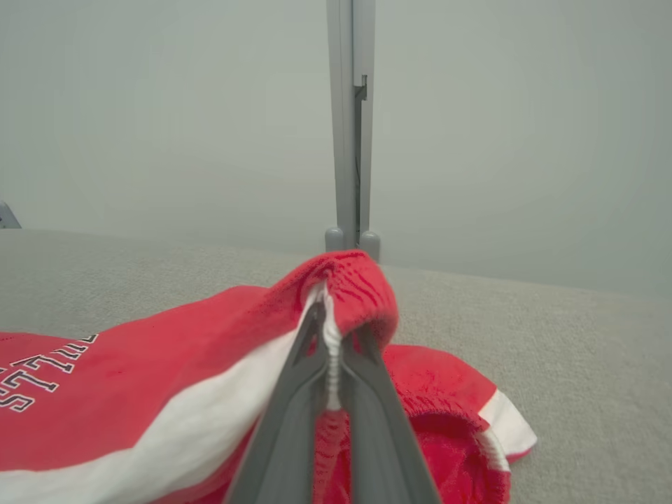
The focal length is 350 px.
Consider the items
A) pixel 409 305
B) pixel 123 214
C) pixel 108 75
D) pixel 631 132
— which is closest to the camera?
pixel 409 305

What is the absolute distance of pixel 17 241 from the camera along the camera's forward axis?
1.450 ft

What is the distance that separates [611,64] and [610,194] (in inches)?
6.96

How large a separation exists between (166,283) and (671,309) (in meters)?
0.443

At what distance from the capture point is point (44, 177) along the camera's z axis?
805mm

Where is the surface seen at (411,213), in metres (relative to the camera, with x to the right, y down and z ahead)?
(0.133, -0.066, 0.618)

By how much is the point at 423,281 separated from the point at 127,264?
307 millimetres

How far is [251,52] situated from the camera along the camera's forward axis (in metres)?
0.560

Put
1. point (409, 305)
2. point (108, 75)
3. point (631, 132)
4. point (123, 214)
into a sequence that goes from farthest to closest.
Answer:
point (123, 214) > point (108, 75) > point (631, 132) > point (409, 305)

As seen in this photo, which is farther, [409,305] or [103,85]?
[103,85]

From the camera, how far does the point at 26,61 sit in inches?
25.88

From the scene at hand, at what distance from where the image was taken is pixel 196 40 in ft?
1.871

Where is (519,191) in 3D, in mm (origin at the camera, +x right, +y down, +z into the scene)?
(285, -93, 547)

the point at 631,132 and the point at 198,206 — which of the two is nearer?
the point at 631,132

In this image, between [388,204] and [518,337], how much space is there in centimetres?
40.1

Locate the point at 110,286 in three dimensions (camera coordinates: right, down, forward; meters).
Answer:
(-0.214, 0.033, 0.320)

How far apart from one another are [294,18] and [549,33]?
34.1 cm

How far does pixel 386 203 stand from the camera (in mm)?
622

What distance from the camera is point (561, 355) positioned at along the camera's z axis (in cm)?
23.4

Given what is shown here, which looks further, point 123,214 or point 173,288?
point 123,214

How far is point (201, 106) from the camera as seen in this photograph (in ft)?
2.049

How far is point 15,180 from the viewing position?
83.7 cm

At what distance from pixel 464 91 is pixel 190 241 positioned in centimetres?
62.5
